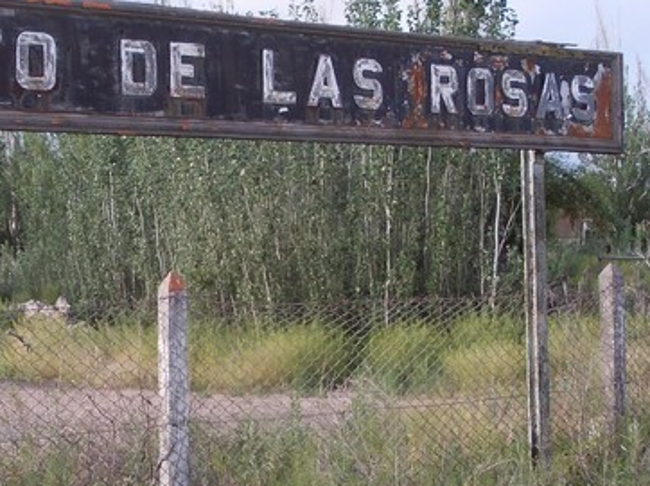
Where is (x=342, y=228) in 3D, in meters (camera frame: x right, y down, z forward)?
(0.18, -0.15, 13.56)

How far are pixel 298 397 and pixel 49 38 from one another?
8.54ft

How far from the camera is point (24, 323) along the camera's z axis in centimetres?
1313

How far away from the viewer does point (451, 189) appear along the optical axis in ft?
45.6

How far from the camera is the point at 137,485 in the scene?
19.2 ft

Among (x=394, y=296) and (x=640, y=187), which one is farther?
(x=640, y=187)

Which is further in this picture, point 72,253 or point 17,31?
point 72,253

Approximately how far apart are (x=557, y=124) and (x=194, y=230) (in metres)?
6.58

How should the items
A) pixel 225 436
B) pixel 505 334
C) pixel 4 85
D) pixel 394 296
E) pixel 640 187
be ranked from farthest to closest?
1. pixel 640 187
2. pixel 394 296
3. pixel 505 334
4. pixel 225 436
5. pixel 4 85

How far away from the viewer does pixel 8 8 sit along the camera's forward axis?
552cm

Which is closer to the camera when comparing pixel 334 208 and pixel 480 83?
pixel 480 83

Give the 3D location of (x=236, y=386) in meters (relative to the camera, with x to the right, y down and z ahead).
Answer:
(-0.68, 1.10, 9.56)

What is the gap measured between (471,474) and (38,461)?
232 cm

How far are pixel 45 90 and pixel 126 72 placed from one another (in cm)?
44

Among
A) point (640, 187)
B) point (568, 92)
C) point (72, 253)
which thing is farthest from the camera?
point (640, 187)

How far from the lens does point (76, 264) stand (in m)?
16.1

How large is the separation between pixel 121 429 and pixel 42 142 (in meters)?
13.2

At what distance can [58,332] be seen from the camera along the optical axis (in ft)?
37.3

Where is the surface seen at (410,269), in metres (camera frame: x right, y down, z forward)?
(0.90, 0.29, 13.51)

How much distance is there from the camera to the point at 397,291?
44.2ft

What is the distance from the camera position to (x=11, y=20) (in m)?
5.53

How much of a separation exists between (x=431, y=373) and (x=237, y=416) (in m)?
2.31

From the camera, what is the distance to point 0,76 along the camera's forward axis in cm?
549
